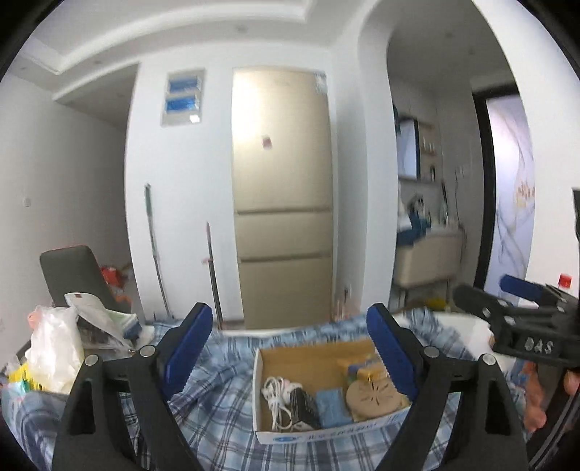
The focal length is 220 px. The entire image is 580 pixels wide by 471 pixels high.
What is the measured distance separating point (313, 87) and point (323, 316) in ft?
4.404

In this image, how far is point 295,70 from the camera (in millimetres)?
972

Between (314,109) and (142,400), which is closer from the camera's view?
(142,400)

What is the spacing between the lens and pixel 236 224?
43.46 inches

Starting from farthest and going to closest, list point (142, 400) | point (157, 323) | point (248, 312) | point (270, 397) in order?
point (248, 312) > point (157, 323) > point (270, 397) > point (142, 400)

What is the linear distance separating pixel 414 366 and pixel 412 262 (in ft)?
5.193

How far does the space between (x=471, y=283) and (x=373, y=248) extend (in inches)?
48.57

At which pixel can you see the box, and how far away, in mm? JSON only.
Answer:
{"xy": [319, 433], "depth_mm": 199}

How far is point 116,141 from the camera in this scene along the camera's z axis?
2.446 m

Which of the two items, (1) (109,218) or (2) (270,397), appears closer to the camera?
(2) (270,397)

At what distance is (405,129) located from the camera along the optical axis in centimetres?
173.3

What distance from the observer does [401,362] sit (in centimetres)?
7.3

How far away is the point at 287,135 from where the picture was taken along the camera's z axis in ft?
3.444

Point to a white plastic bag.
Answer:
(54, 351)

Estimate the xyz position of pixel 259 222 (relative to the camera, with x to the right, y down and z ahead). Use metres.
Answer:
(-0.157, -0.111, 1.121)

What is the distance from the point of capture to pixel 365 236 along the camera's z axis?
1.357 m

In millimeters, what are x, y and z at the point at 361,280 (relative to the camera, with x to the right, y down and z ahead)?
(478, 243, 1432)

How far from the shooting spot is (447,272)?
5.037ft

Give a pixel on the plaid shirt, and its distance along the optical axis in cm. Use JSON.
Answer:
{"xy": [218, 409], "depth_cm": 26.1}

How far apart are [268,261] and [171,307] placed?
3.546 feet
